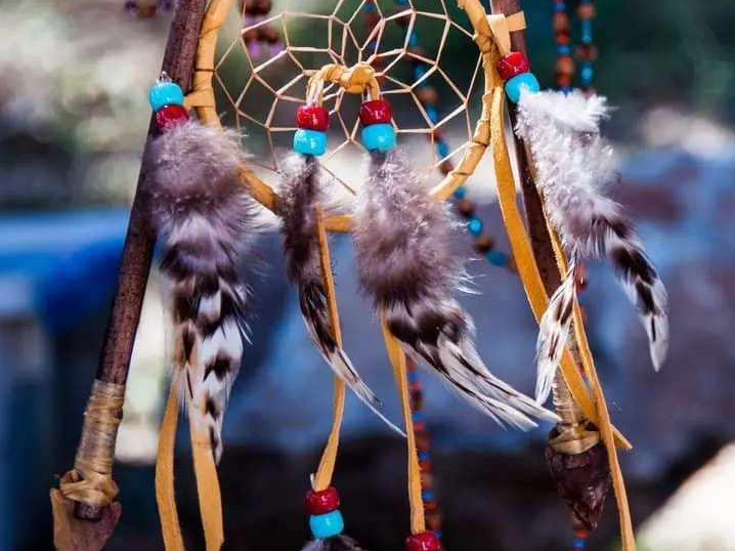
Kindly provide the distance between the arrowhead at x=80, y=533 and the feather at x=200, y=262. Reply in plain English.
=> approx 8.5cm
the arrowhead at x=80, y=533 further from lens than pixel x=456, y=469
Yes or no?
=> no
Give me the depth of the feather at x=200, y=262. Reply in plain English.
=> Close to 49.5cm.
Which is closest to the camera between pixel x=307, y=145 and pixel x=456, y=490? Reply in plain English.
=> Pixel x=307, y=145 is closer.
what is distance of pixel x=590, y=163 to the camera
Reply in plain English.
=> Roughly 51.7cm.
